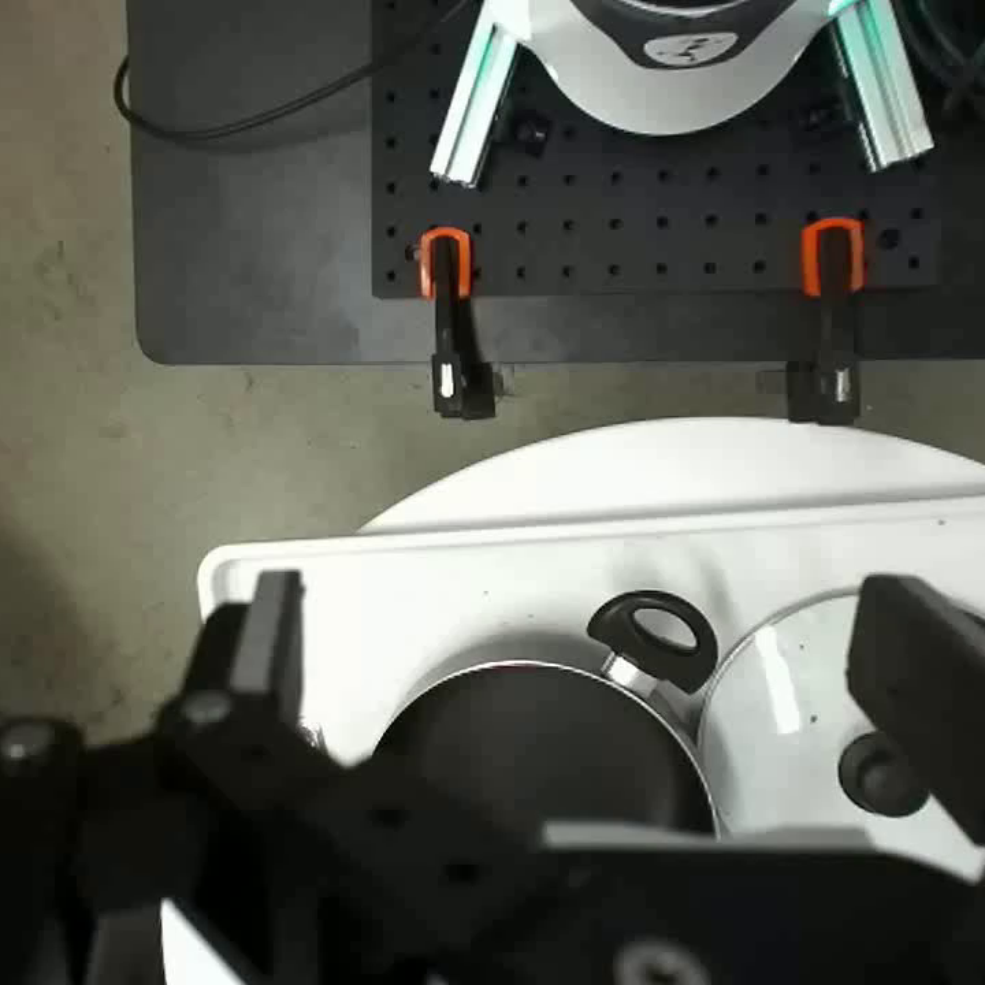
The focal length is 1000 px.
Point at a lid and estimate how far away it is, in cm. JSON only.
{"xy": [799, 775], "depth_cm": 75.1}
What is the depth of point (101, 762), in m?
0.110
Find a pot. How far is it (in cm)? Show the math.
Location: (543, 727)
Edges: (398, 712), (699, 712)
Span in the image = 699 - 398 = 301 px
Actual span ~ 23.0 cm
Depth = focal length * actual span / span in the image = 1000 * 23.0 / 301 = 76.4 cm
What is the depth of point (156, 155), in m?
0.672
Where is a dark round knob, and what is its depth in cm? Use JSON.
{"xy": [878, 781], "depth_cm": 71.9}
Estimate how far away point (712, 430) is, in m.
0.740
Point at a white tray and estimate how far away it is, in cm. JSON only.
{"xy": [416, 597], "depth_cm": 80.1}
